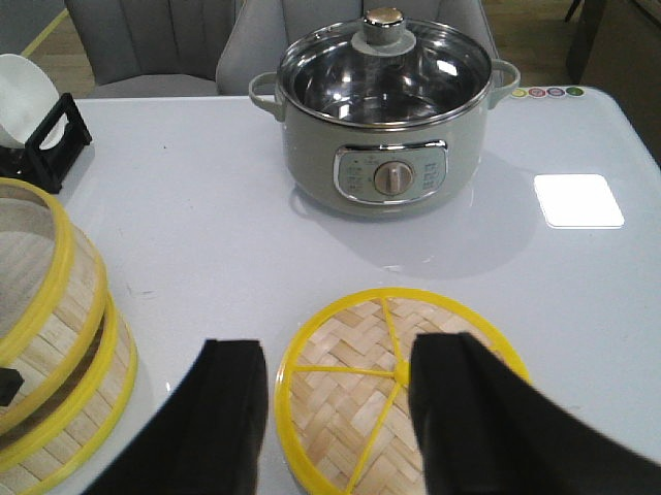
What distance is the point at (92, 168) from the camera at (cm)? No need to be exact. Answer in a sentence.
Measured from the camera, the point at (92, 168) is 71 centimeters away.

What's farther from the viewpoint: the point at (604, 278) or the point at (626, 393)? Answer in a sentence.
Ranking the point at (604, 278) and the point at (626, 393) by depth, the farther comes out as the point at (604, 278).

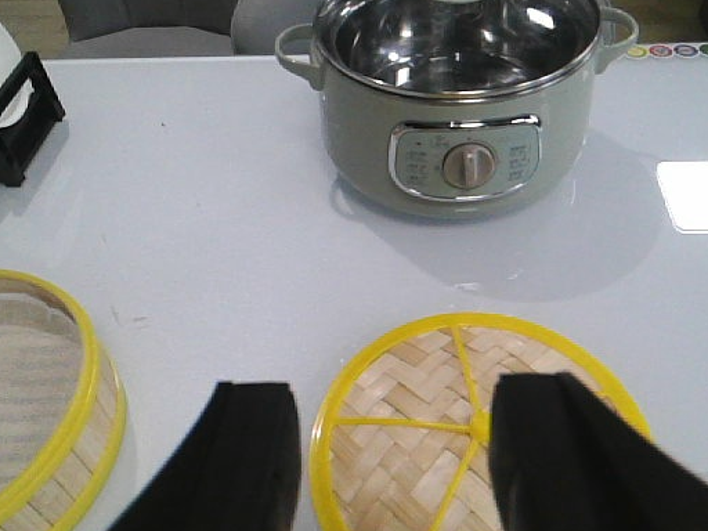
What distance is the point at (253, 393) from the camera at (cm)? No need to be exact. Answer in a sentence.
Measured from the camera, the point at (253, 393) is 11 centimeters away.

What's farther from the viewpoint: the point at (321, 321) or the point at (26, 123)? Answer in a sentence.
Ranking the point at (321, 321) and the point at (26, 123) by depth, the farther comes out as the point at (26, 123).

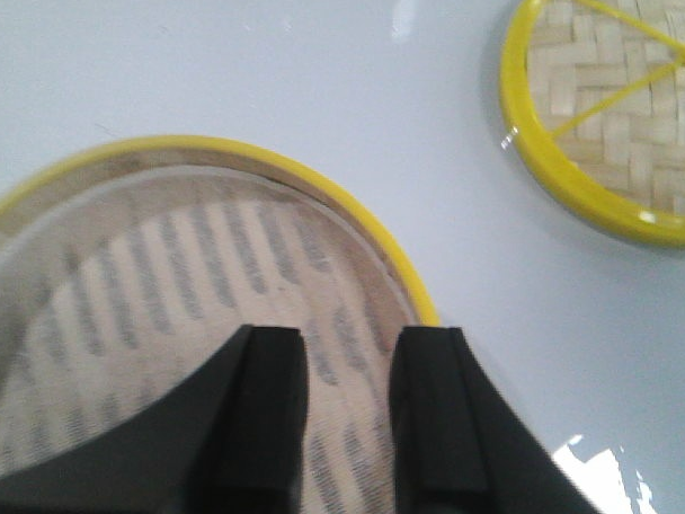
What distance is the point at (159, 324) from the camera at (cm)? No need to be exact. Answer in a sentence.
Measured from the camera, the point at (159, 324) is 27 centimeters away.

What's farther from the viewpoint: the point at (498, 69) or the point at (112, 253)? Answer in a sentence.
Ranking the point at (498, 69) and the point at (112, 253) by depth, the farther comes out as the point at (498, 69).

